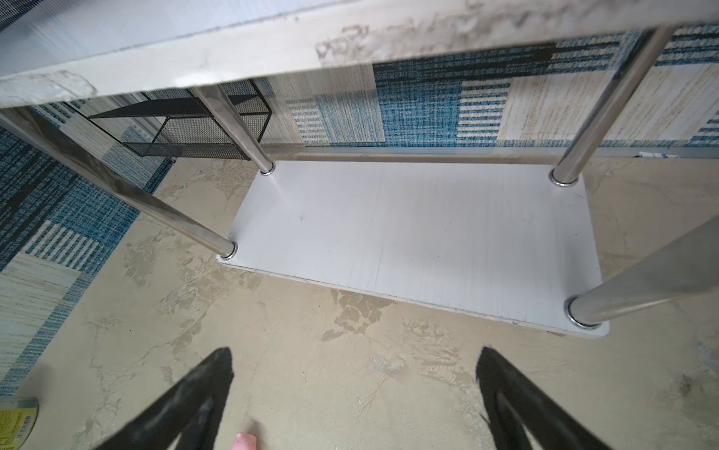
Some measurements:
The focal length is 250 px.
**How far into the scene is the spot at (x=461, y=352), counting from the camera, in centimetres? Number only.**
31.8

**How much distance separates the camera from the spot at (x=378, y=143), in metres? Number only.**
0.547

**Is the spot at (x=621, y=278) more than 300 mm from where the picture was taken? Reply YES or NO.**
NO

